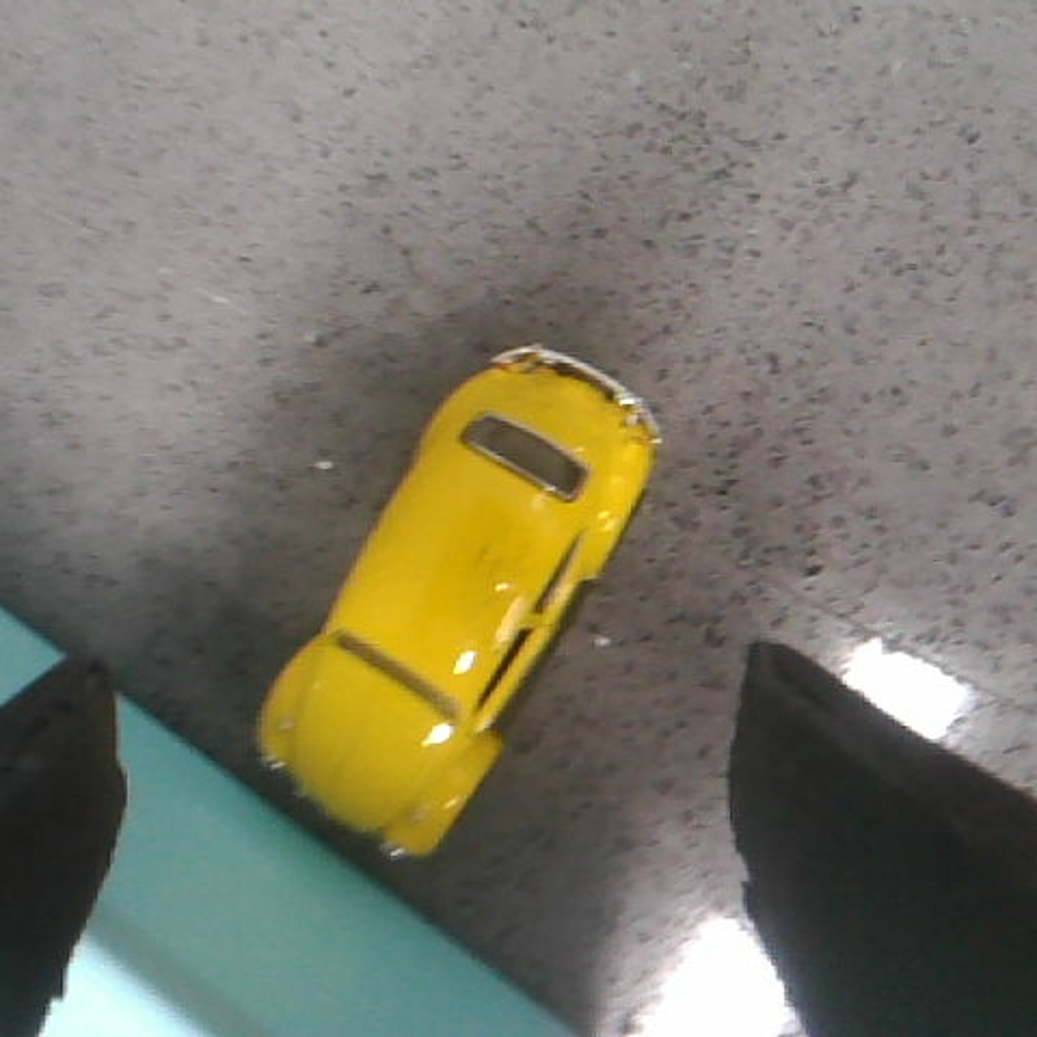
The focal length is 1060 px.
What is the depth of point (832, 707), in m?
0.10
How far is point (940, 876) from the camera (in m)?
0.07
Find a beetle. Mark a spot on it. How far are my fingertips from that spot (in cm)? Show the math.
Where the fingertips would meet: pixel (412, 778), depth ≈ 11.6 cm
Beetle: pixel (459, 595), depth ≈ 19.7 cm
Forward = object depth - fingertip depth = 19.7 - 11.6 = 8.1 cm
Right of the fingertips ≈ 0.8 cm
Down from the fingertips ≈ -1.1 cm
Straight-line distance = √(forward² + right² + down²) = √(8.1² + 0.8² + (-1.1)²) = 8.2 cm
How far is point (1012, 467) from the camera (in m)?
0.22
